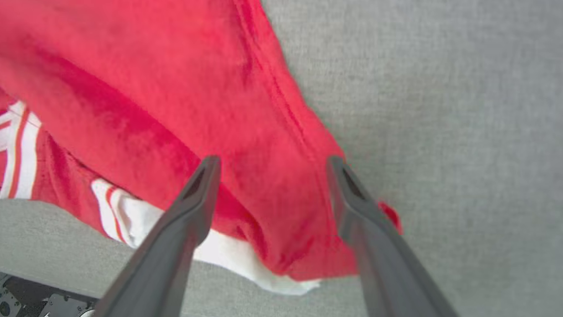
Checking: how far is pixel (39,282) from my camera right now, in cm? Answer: 18.4 cm.
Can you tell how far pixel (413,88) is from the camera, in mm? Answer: 148 mm.
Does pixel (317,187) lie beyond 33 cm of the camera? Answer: No.
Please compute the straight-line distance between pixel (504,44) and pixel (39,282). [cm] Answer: 33.2 cm.
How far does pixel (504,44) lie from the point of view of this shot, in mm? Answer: 143 mm.
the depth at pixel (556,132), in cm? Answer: 14.0 cm.
